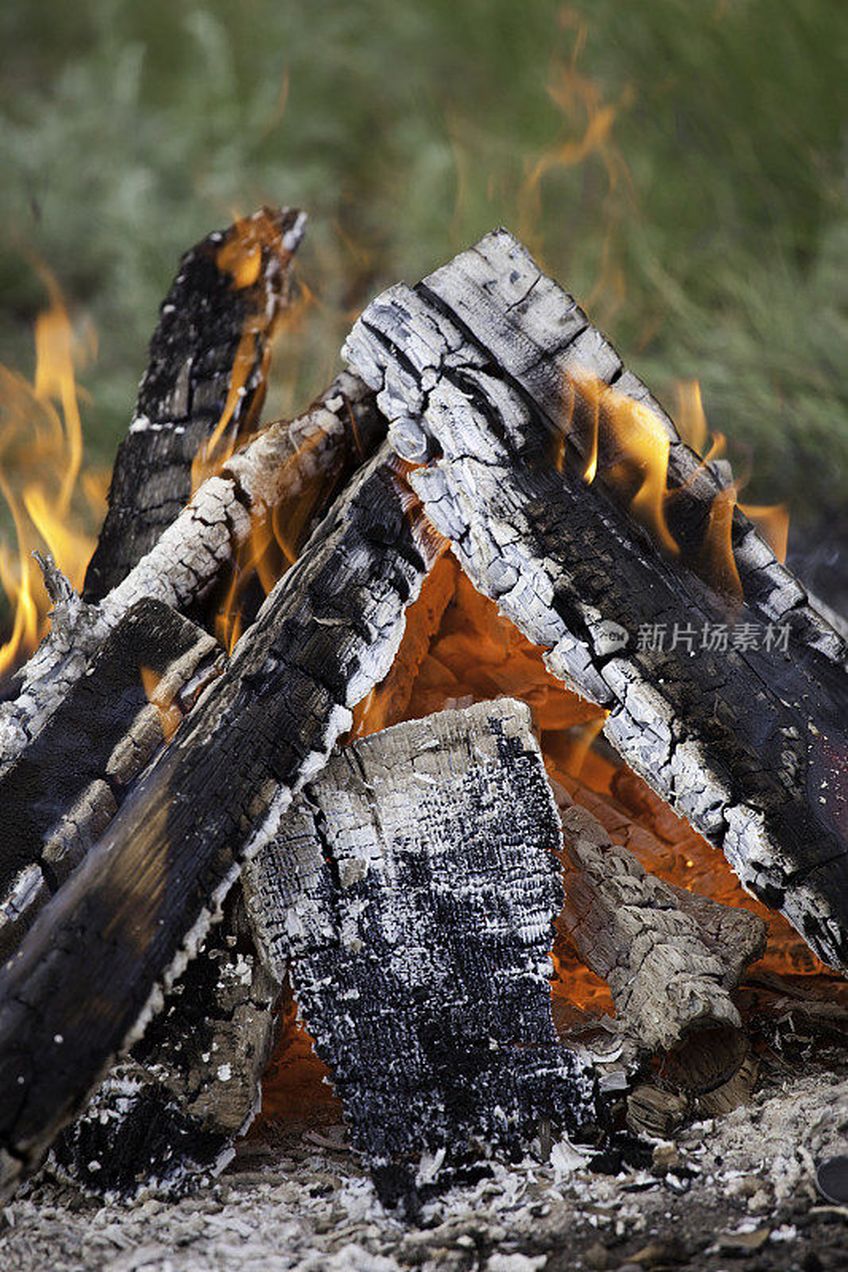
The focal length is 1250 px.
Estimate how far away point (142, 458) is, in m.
0.830
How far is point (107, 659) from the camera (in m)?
0.654
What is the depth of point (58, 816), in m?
0.628
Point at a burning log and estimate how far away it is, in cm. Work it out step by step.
Location: (428, 938)
Opposite edges: (409, 724), (447, 1177)
Size in pixels = sqrt((447 - 409)^2 + (1177 - 724)^2) = 455 px
Physical size: about 22.0 cm
Depth = focal length * physical size / size in pixels = 1250 * 22.0 / 455 = 60.4 cm
